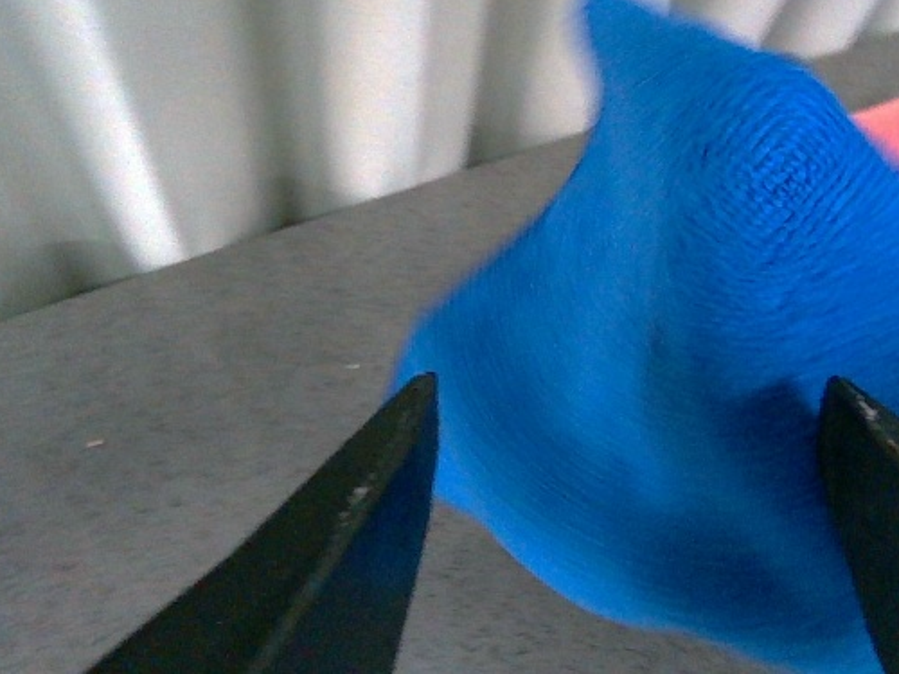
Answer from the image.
For the fingers to point straight at the blue towel at pixel <730, 256>, how much horizontal and vertical travel is needed?
Right 1.7 centimetres, up 1.7 centimetres.
Would moving the gripper 3 centimetres in its pointing direction leave it still before the blue towel at pixel <730, 256>?
A) Yes B) No
B
